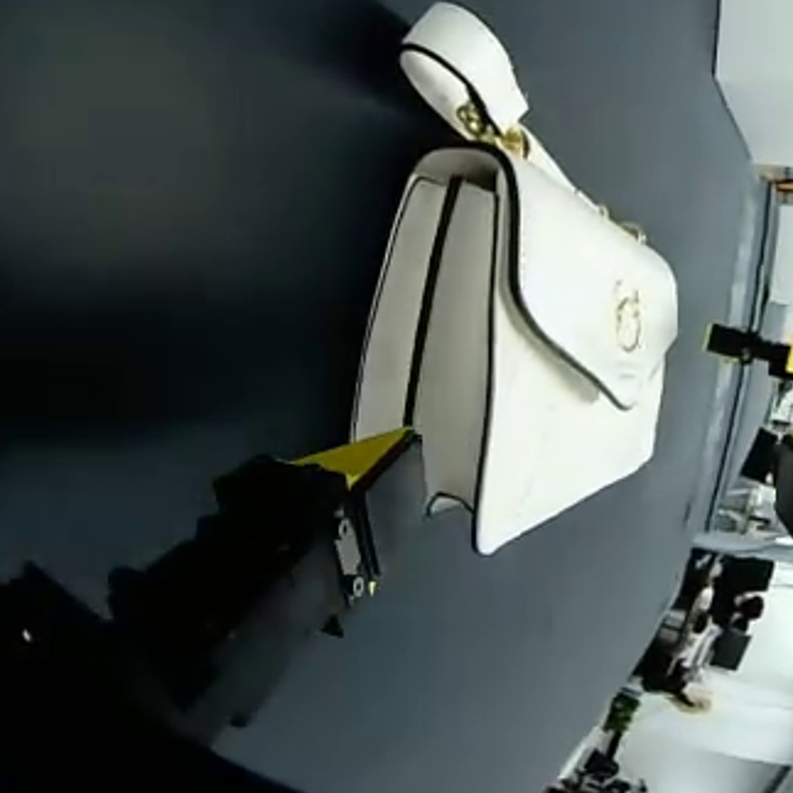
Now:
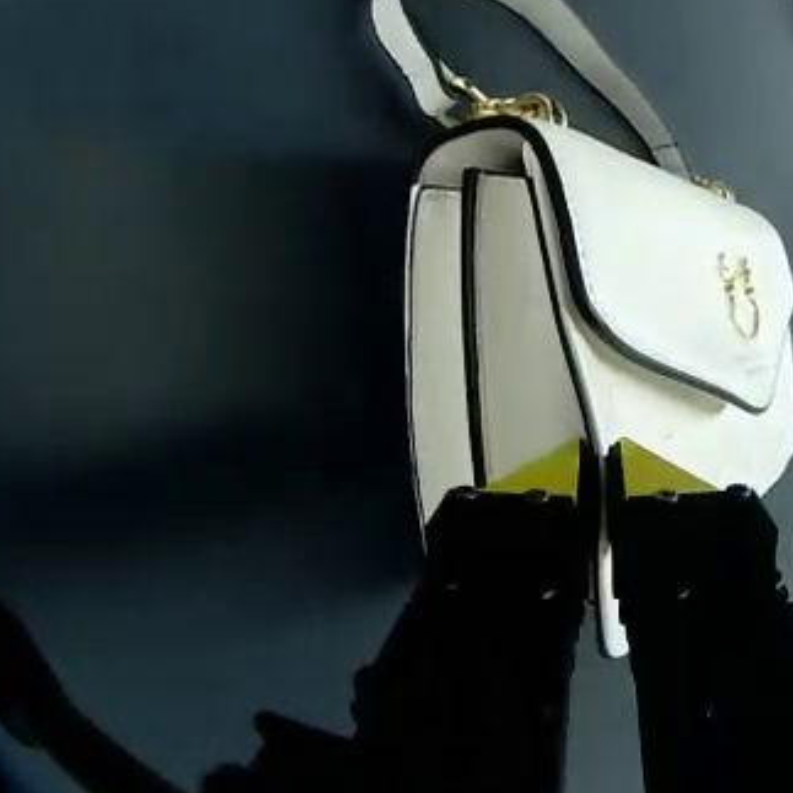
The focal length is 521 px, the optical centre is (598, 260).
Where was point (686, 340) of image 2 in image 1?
moved
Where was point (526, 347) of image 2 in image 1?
moved
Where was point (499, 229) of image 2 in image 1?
moved
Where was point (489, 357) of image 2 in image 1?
moved
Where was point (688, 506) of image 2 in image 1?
on the gripper
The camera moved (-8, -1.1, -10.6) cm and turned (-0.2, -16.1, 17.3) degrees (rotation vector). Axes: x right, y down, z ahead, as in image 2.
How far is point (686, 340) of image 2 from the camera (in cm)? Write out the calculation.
Match in image 1: it moved, so can't triangulate
Depth by eye: about 13.2 cm
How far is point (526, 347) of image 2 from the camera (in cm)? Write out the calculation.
Match in image 1: it moved, so can't triangulate
Depth by eye: about 12.7 cm
